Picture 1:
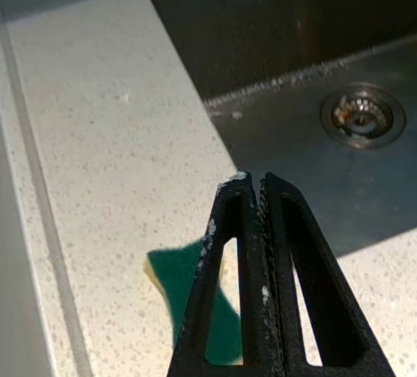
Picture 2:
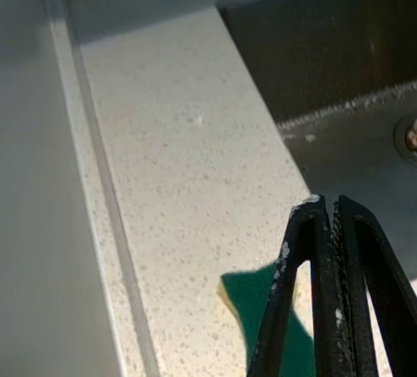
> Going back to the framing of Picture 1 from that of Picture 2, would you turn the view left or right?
right
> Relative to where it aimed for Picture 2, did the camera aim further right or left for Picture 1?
right
